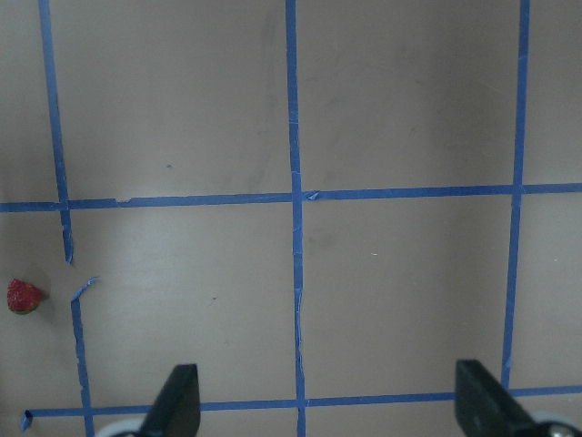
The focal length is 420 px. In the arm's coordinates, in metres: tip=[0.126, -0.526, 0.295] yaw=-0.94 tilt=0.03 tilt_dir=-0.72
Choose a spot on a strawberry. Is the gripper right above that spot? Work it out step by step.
Strawberry: pixel (25, 296)
Spot straight below the gripper: (297, 247)
Offset right in the image ≈ -0.280 m
Offset up in the image ≈ -0.039 m
Image right, in the arm's axes = (cos(yaw), sin(yaw)) = (cos(-0.94), sin(-0.94)) = (0.590, -0.808)
Image up, in the arm's axes = (-sin(yaw), cos(yaw)) = (0.808, 0.590)
Move = offset right * image right + offset up * image up = -0.280 * (0.590, -0.808) + (-0.039) * (0.808, 0.590) = (-0.197, 0.203) m
New position = tip + move = (0.126, -0.526) + (-0.197, 0.203) = (-0.071, -0.323) m
Length of the move = sqrt((-0.197)^2 + 0.203^2) = 0.283 m
Lined up (within 0.02 m)? 0.283 >= 0.02, so no
